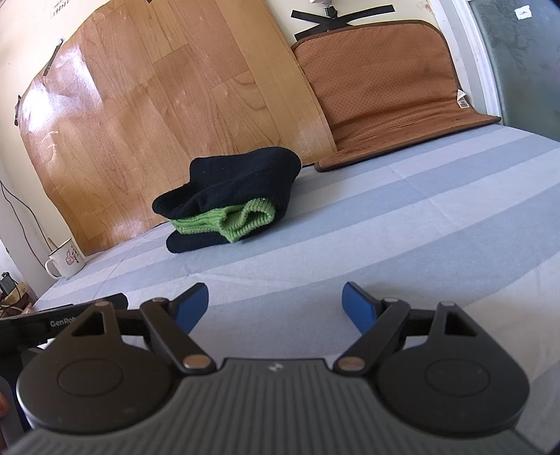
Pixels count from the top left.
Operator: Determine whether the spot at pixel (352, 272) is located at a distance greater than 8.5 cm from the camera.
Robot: Yes
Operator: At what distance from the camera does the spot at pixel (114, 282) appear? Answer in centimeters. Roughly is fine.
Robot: Around 33 cm
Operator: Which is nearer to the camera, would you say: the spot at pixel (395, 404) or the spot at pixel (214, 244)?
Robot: The spot at pixel (395, 404)
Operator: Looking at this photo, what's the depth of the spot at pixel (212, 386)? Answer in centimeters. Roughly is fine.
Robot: Around 5 cm
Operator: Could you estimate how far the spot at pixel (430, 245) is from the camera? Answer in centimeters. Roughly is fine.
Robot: Around 15 cm
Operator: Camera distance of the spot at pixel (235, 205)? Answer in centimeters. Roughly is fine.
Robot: Around 26 cm
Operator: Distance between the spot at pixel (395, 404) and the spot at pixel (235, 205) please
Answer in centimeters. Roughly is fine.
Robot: Around 24 cm
